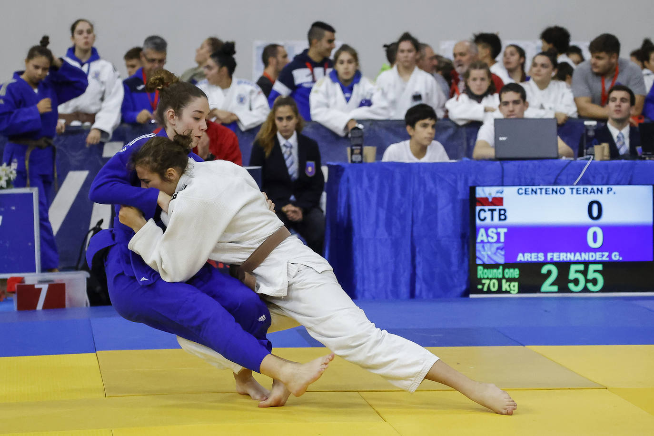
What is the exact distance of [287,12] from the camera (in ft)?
67.8

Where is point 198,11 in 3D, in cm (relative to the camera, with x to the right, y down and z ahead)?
(-164, -264, 2023)

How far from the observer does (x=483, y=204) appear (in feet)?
36.8

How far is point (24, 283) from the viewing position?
36.0 ft

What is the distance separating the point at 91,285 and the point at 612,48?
20.4ft

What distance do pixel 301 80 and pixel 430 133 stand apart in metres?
3.04

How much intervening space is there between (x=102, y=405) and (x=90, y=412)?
0.21 metres

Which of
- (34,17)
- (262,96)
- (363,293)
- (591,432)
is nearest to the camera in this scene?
(591,432)

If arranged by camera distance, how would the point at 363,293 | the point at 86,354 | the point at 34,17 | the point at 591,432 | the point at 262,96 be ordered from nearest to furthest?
1. the point at 591,432
2. the point at 86,354
3. the point at 363,293
4. the point at 262,96
5. the point at 34,17

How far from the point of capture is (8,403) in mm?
6066

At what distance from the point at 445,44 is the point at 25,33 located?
5.53 meters

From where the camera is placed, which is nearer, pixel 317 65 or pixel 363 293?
pixel 363 293

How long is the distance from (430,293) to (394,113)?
414cm

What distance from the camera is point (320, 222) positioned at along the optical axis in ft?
40.7

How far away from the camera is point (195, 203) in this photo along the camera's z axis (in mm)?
5543

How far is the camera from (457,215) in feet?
37.5

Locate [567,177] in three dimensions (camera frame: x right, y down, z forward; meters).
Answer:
(1.73, -0.29, 11.38)

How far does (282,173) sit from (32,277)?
232cm

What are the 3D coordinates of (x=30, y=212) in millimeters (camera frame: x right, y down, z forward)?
(-2192, -40, 11711)

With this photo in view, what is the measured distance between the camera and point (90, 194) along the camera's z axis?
19.9 feet

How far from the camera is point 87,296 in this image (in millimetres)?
11172

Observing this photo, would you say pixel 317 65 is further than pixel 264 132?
Yes
